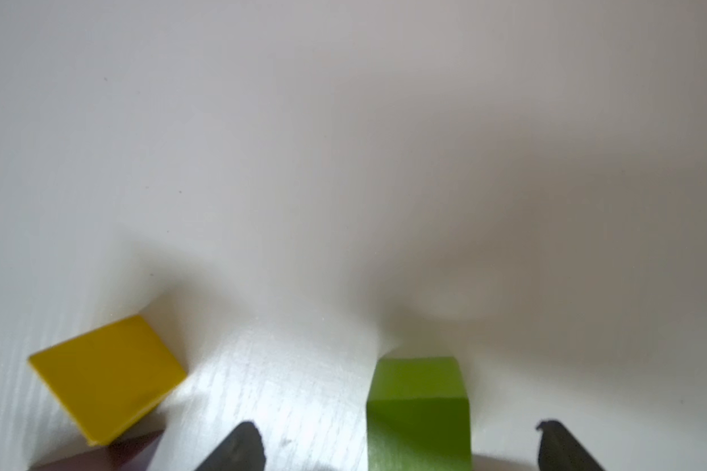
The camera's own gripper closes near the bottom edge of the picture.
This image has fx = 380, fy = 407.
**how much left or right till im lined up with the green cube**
Right: 0.007 m

